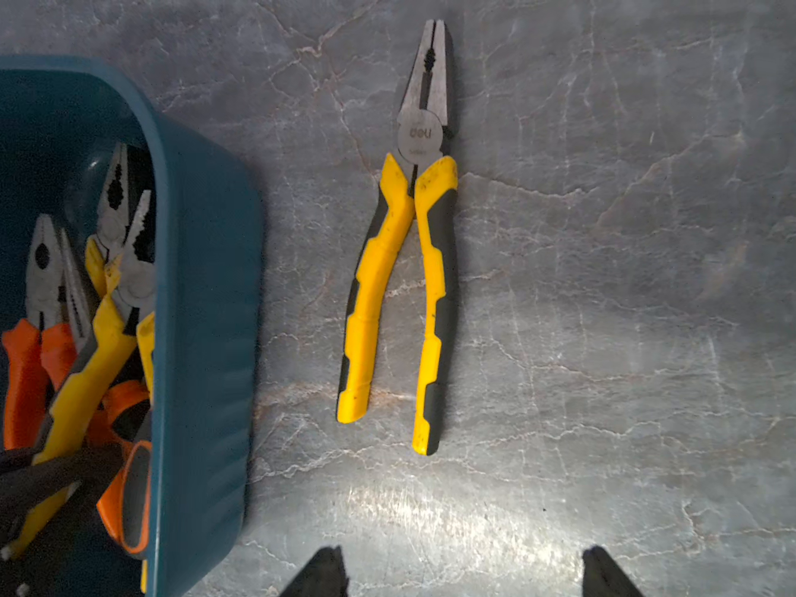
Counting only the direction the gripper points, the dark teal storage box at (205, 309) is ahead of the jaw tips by 10.0 cm.
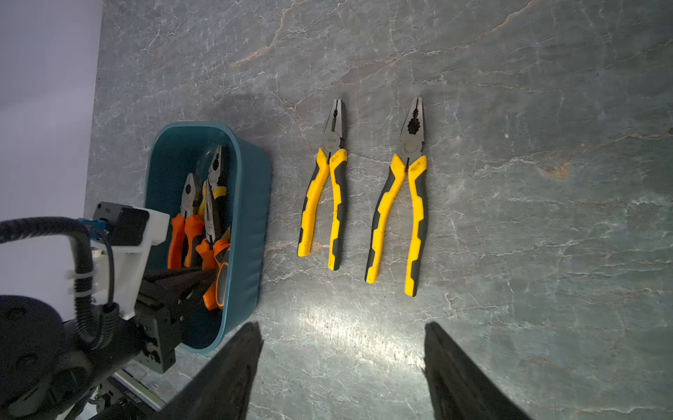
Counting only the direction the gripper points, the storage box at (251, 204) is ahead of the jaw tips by 18.0 cm.
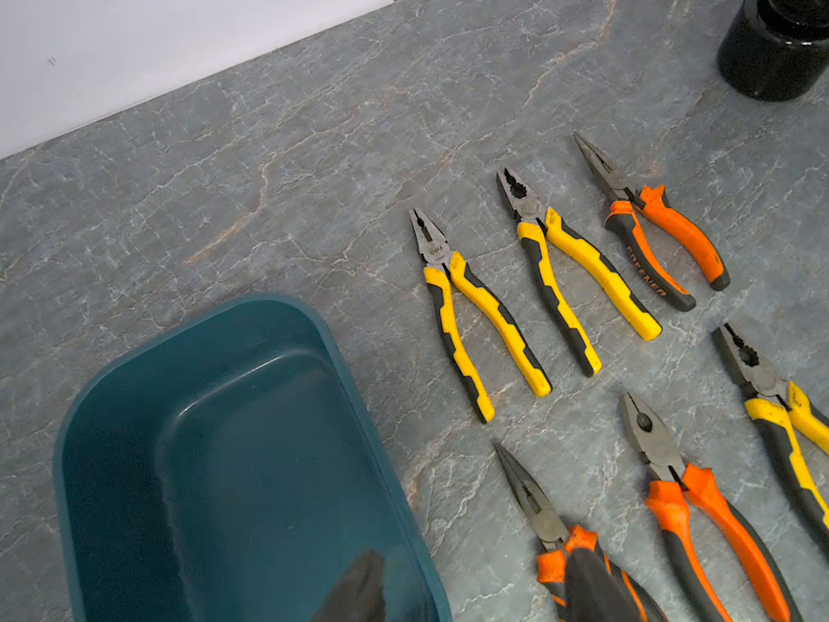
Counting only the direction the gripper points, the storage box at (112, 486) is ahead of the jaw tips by 12.4 cm.
